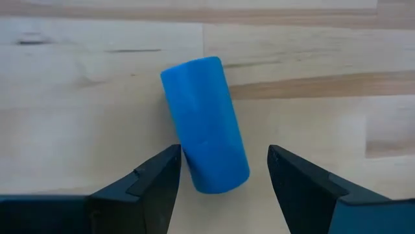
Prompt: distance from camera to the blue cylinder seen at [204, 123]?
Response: 98 millimetres

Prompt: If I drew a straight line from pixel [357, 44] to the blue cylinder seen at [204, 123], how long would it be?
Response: 118 millimetres

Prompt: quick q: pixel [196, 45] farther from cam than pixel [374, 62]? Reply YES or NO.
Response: NO

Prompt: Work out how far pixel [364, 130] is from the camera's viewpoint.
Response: 143 millimetres

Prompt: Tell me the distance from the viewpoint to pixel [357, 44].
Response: 136 millimetres

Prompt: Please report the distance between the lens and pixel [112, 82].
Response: 112 millimetres

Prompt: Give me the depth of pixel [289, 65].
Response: 129 millimetres

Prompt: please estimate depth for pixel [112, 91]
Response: 112 millimetres

